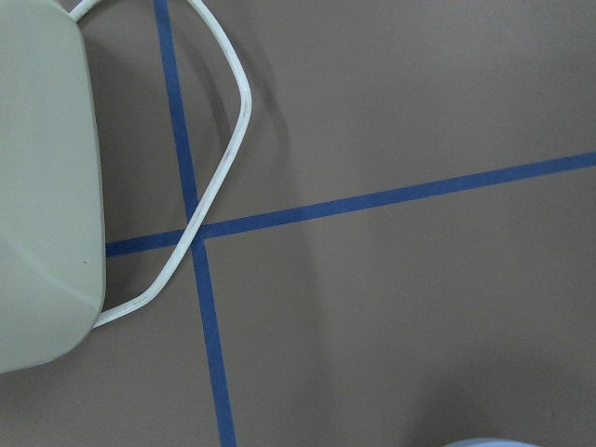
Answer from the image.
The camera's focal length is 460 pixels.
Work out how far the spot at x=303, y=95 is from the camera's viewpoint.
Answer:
Around 32.4 cm.
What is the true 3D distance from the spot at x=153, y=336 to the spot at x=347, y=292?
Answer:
Around 13.0 cm.
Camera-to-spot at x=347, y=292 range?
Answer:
Around 30.1 cm.
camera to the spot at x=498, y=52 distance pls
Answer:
Around 33.1 cm.
